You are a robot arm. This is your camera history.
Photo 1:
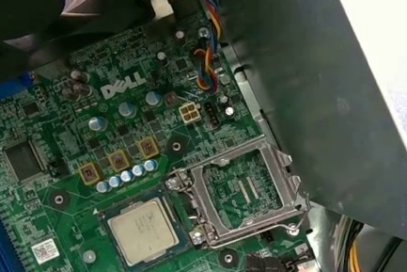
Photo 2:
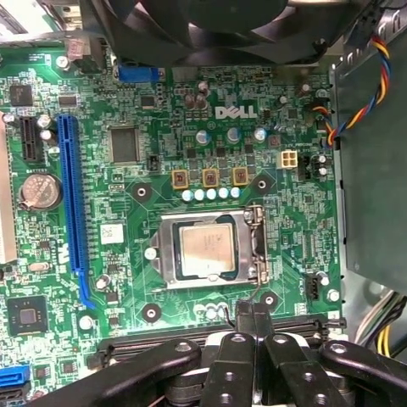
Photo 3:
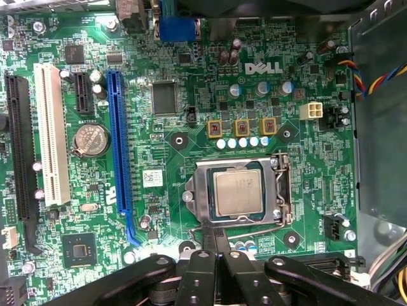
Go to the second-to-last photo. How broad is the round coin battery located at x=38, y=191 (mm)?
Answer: 24 mm.
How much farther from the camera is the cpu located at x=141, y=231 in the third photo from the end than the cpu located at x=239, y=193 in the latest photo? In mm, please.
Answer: 46 mm.
